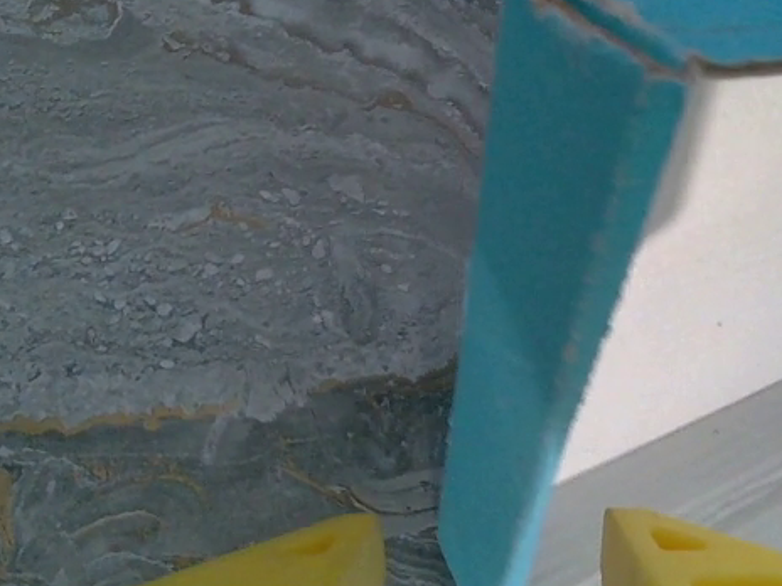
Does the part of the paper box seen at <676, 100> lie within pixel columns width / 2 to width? yes
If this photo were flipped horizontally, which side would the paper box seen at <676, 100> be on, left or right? left
